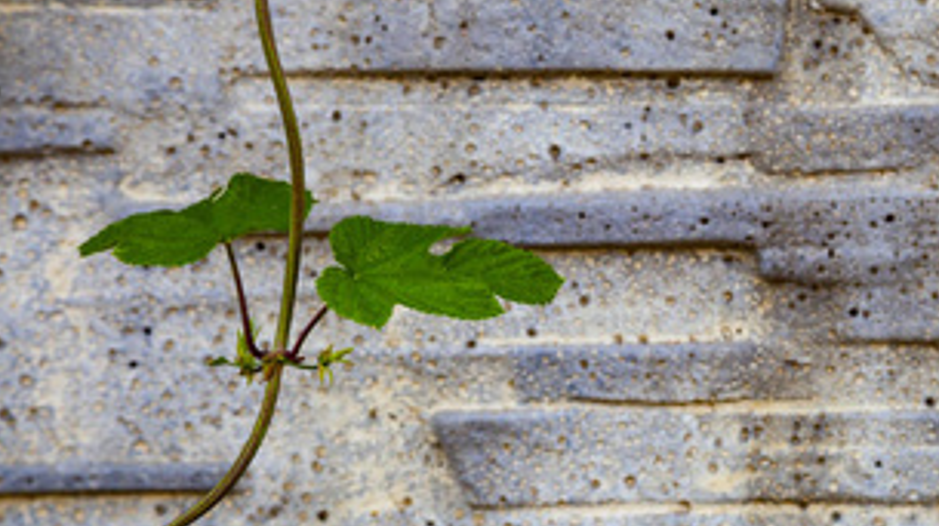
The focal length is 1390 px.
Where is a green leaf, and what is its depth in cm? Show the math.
Pixel: (426, 272)
Opposite edges: (327, 269), (561, 281)
Size in the image = √((561 − 327)² + (281 − 269)²) = 234 px
Physical size ≈ 7.5 cm
Distance from the camera = focal length × physical size / size in the image = 1390 × 7.5 / 234 = 44.6 cm
